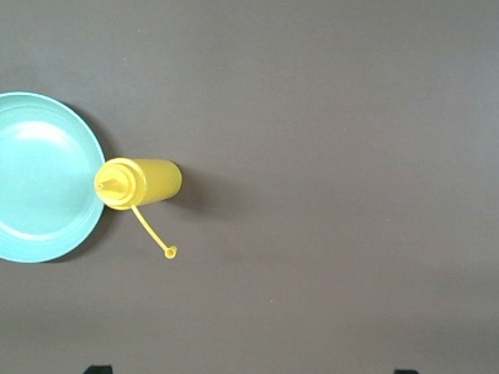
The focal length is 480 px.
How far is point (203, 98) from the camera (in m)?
0.56
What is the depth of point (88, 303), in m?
0.59
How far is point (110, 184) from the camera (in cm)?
42.3
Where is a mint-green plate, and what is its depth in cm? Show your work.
Location: (21, 159)
Edge pixels: (19, 261), (24, 93)
Apparent size = sqrt((24 - 19)^2 + (261 - 93)^2) = 168 px
Actual size: about 19.7 cm
Depth = focal length * actual size / apparent size = 480 * 19.7 / 168 = 56.3 cm
